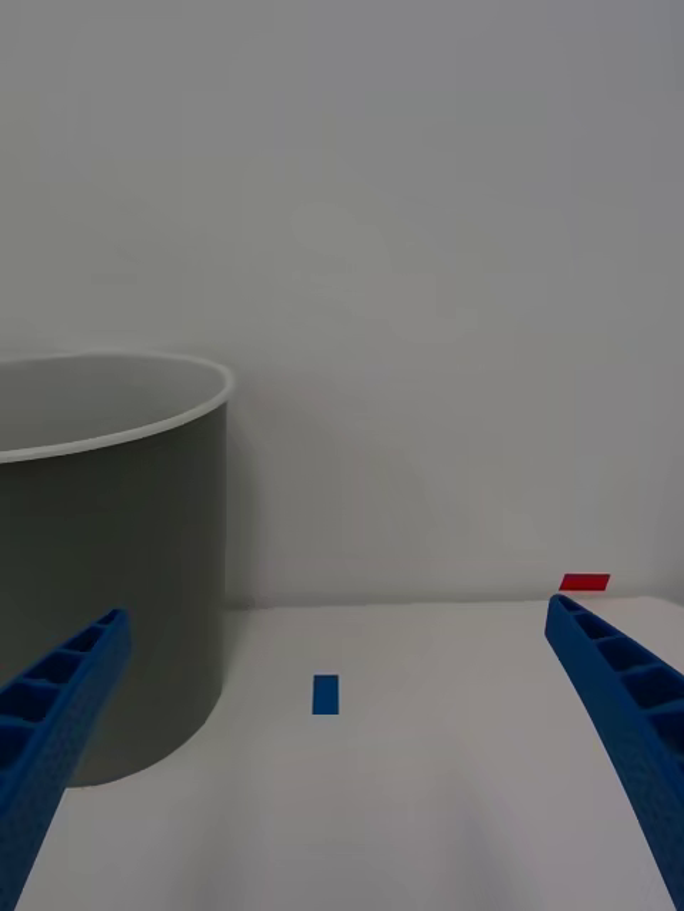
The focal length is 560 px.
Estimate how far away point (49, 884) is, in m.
0.288
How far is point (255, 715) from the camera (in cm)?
39.2
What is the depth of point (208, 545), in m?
0.338
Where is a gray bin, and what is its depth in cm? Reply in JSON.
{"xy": [107, 570], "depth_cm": 28.1}
